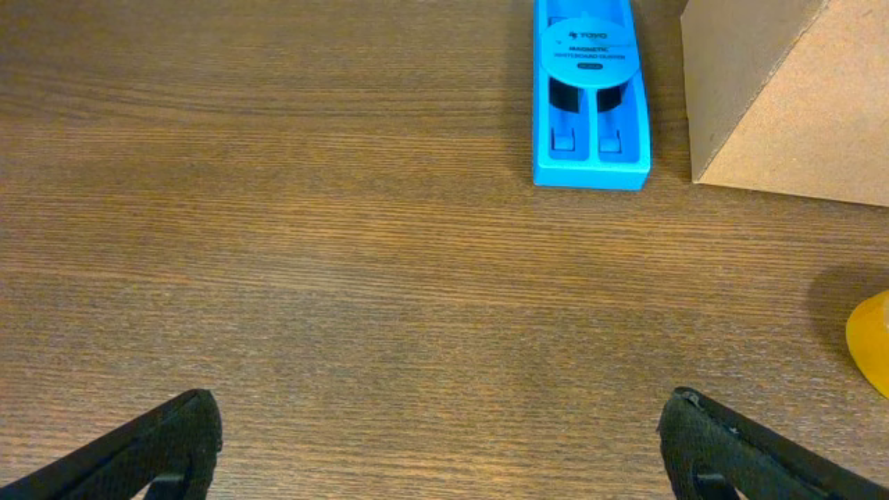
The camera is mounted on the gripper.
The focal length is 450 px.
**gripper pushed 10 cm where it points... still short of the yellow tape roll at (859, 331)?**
no

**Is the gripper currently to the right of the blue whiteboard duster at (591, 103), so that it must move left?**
no

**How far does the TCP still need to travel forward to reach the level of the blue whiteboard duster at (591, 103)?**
about 16.1 cm

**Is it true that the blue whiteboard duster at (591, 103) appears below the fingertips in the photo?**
no

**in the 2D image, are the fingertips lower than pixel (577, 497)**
no

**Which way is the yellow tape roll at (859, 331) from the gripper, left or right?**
right

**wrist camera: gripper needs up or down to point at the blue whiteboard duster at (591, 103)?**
up

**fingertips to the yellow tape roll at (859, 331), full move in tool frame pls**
right by 16.4 cm, down by 3.4 cm, forward by 7.4 cm

